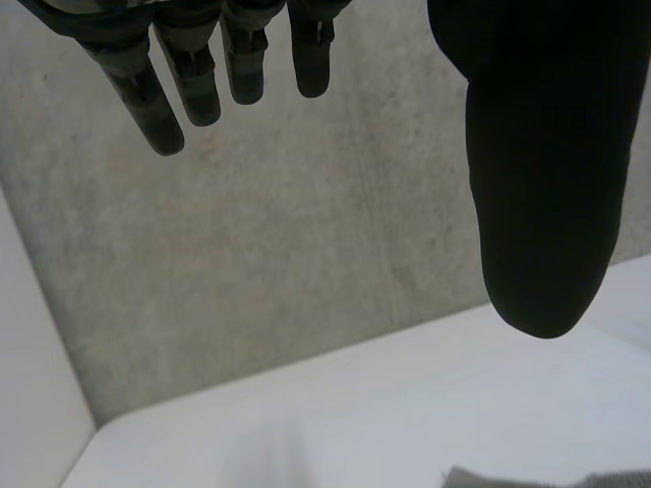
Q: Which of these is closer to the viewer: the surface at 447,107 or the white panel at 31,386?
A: The white panel at 31,386
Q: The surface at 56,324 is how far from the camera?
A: Approximately 634 mm
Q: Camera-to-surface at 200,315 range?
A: Approximately 681 mm
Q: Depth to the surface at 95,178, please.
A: Approximately 611 mm
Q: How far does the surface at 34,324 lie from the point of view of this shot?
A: Approximately 580 mm
